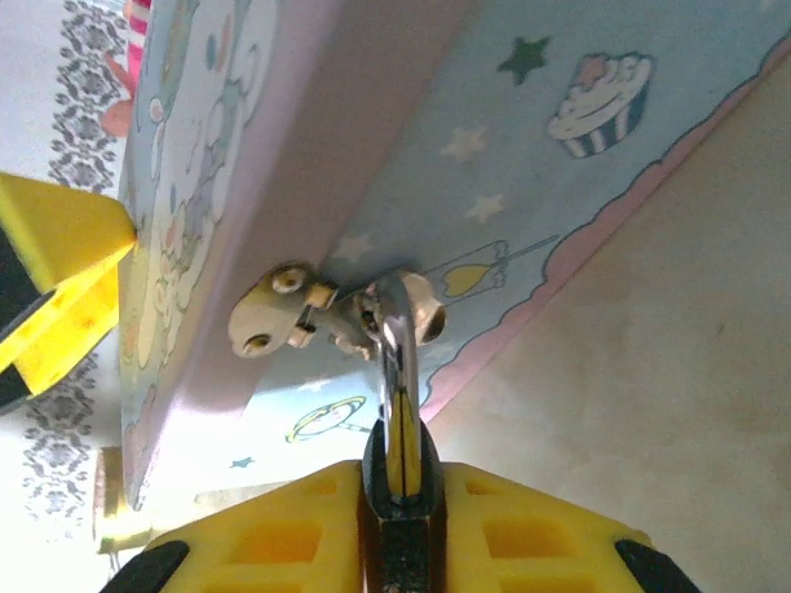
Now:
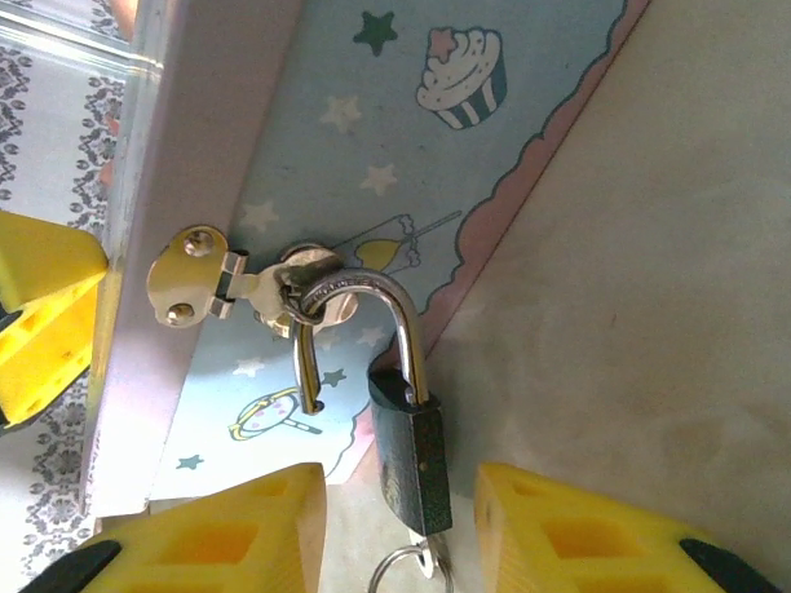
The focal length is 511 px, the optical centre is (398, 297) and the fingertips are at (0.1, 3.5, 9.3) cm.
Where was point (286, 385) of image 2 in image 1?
[348, 396]
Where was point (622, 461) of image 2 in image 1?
[724, 473]
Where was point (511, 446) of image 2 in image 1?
[587, 444]
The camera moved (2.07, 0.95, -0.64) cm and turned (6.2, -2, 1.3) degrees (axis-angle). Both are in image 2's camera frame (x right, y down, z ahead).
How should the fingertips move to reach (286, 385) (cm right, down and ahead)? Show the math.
In image 1: (348, 396)
Lens distortion: small
Without the rotation = (348, 396) rotated by (-6.2, 2, -1.3) degrees = (368, 455)
Shift in x = 368 − 286 = 82 px
Pixels from centre = 368 − 398 = -30 px
Depth = (focal length × move right − pixels from centre × move ahead) / shift = (511 × 2.07 − (-30) × (-0.64)) / 82 = (1057.77 − 19.2) / 82 = 1038.57 / 82 = 12.7 cm
Right of the camera = (x − centre x) × depth / focal length = (286 − 398) × 12.7 / 511 = -2.8 cm
Down from the camera = (y − centre y) × depth / focal length = (385 − 297) × 12.7 / 511 = 2.2 cm
From the fingertips = (right, down, depth) − fingertips = (-2.8, 2.2, 12.7) − (0.1, 3.5, 9.3) = (-2.9, -1.3, 3.4) cm
Between the fingers? no
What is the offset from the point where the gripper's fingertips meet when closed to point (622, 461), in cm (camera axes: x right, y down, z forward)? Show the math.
In image 1: (724, 473)
Lens distortion: small
Without the rotation = (724, 473) rotated by (-6.2, 2, -1.3) degrees = (770, 534)
Shift in x = 770 − 622 = 148 px
Pixels from centre = 770 − 398 = 372 px
Depth = (focal length × move right − pixels from centre × move ahead) / shift = (511 × 2.07 − 372 × (-0.64)) / 148 = (1057.77 − (-238.08)) / 148 = 1295.85 / 148 = 8.8 cm
Right of the camera = (x − centre x) × depth / focal length = (622 − 398) × 8.8 / 511 = 3.9 cm
Down from the camera = (y − centre y) × depth / focal length = (461 − 297) × 8.8 / 511 = 2.8 cm
From the fingertips = (right, down, depth) − fingertips = (3.9, 2.8, 8.8) − (0.1, 3.5, 9.3) = (3.8, -0.7, -0.5) cm
Between the fingers? maybe
